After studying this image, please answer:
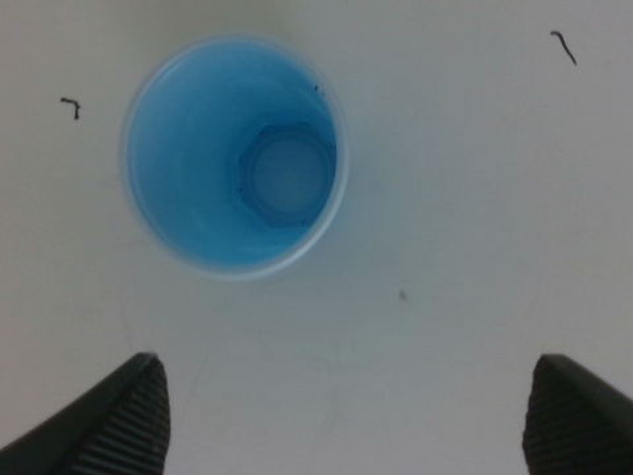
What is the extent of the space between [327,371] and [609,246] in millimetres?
133

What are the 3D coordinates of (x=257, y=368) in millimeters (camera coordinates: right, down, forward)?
(-27, 61, 279)

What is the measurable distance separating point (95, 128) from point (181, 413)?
0.144 meters

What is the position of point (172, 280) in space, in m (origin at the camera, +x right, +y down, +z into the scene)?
(-0.069, 0.021, 0.286)

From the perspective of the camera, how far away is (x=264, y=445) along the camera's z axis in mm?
279

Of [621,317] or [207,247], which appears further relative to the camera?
[621,317]

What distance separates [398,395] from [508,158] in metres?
0.114

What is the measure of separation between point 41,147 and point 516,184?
22.6 centimetres

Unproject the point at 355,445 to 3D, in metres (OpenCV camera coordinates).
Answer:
(0.018, 0.094, 0.271)

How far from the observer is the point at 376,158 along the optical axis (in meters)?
0.268

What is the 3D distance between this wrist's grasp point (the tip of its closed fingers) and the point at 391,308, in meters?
0.151

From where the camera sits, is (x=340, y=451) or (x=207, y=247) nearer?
(x=207, y=247)

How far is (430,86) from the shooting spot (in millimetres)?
263

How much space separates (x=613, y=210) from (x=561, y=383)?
17.2cm

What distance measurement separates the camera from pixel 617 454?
0.086 metres

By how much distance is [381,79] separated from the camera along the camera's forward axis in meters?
0.267

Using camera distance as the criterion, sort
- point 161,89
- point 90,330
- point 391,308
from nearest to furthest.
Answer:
point 161,89, point 391,308, point 90,330

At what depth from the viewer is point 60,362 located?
29.6 cm

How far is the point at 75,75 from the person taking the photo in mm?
293

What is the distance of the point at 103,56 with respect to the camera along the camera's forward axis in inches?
11.42

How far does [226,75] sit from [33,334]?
0.174 m

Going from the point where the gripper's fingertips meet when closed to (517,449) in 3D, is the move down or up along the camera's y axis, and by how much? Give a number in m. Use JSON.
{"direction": "down", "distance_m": 0.060}

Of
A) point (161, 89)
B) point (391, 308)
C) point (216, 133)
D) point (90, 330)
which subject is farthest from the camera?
point (90, 330)

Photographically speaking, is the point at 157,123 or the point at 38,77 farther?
the point at 38,77

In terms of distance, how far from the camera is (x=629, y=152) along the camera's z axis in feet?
0.815

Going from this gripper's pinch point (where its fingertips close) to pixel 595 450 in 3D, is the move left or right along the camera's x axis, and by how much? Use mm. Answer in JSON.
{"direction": "right", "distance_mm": 36}

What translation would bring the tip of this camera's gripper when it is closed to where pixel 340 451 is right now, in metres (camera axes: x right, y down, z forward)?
(0.004, 0.066, 0.154)
